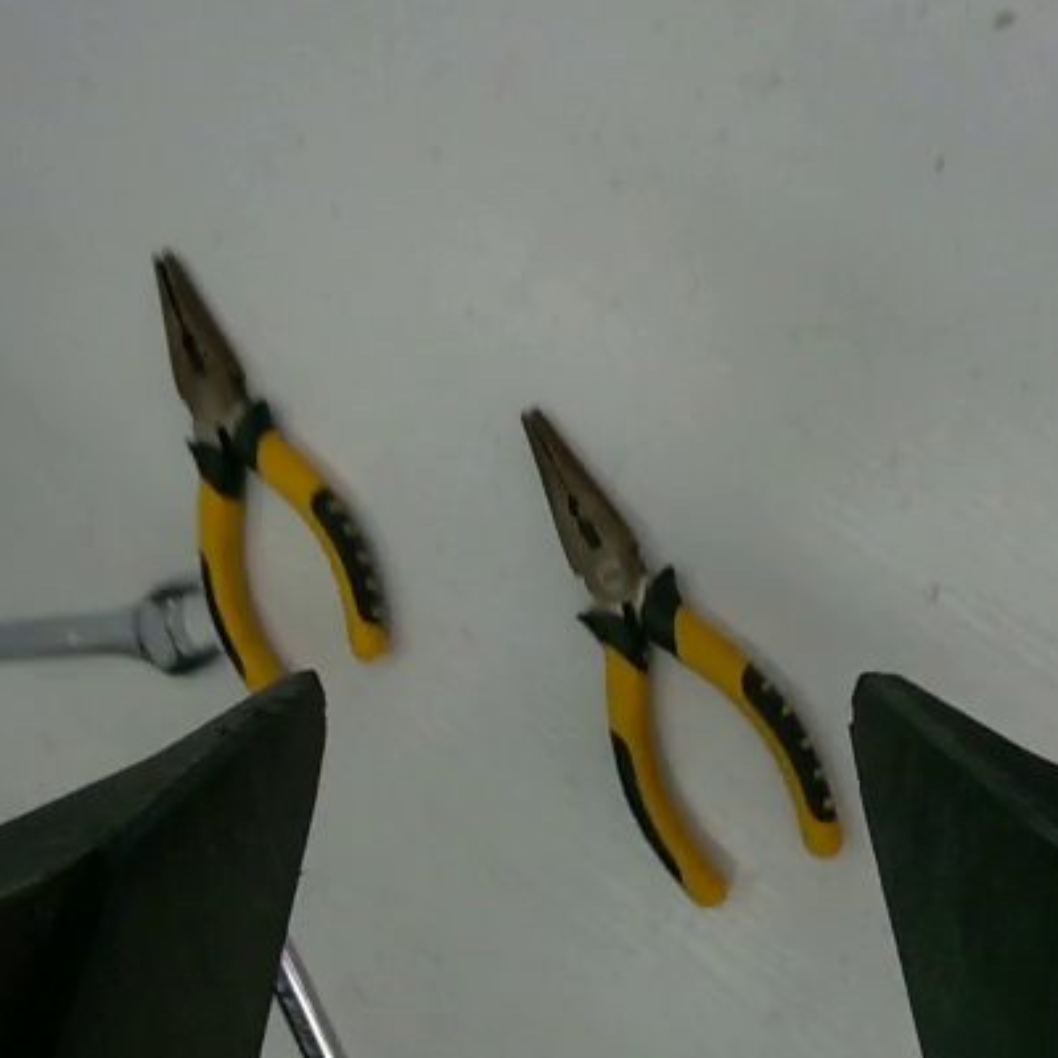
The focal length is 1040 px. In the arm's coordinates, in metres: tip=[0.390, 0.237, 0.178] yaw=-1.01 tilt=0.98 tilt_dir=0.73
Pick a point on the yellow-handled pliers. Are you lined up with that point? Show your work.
Yellow-handled pliers: pixel (641, 612)
Going straight down, the gripper lands at: (729, 672)
Offset right in the picture: about -0.026 m
Offset up in the picture: about 0.019 m
Picture right, in the arm's axes = (cos(yaw), sin(yaw)) = (cos(-1.01), sin(-1.01)) = (0.532, -0.847)
Picture up, in the arm's axes = (-sin(yaw), cos(yaw)) = (0.847, 0.532)
Move = offset right * picture right + offset up * picture up = -0.026 * (0.532, -0.847) + 0.019 * (0.847, 0.532) = (0.002, 0.032) m
Target = tip + move = (0.390, 0.237) + (0.002, 0.032) = (0.392, 0.269) m
Length of the move = sqrt(0.002^2 + 0.032^2) = 0.032 m
Lined up (within 0.02 m)? 0.032 >= 0.02, so no
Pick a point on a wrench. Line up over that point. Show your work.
Wrench: pixel (146, 630)
Going straight down, the gripper lands at: (729, 672)
Offset right in the picture: about -0.205 m
Offset up in the picture: about 0.016 m
Picture right, in the arm's axes = (cos(yaw), sin(yaw)) = (cos(-1.01), sin(-1.01)) = (0.532, -0.847)
Picture up, in the arm's axes = (-sin(yaw), cos(yaw)) = (0.847, 0.532)
Move = offset right * picture right + offset up * picture up = -0.205 * (0.532, -0.847) + 0.016 * (0.847, 0.532) = (-0.096, 0.182) m
Target = tip + move = (0.390, 0.237) + (-0.096, 0.182) = (0.294, 0.419) m
Length of the move = sqrt((-0.096)^2 + 0.182^2) = 0.206 m
Lined up to begin with (within 0.02 m)? 0.206 >= 0.02, so no
